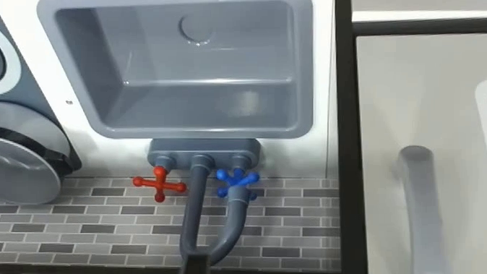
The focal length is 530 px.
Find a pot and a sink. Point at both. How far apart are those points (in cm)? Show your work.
Pot: pixel (12, 157), depth ~ 60.2 cm
Sink: pixel (188, 126), depth ~ 59.8 cm
Gap in the image plane ~ 20.3 cm
Depth gap = 60.2 - 59.8 = 0.4 cm
Distance = sqrt(gap in the image plane**2 + depth gap**2) = sqrt(20.3**2 + 0.4**2) = 20.3 cm
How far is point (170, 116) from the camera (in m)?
0.609
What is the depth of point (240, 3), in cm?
55.0
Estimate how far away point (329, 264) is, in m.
0.586
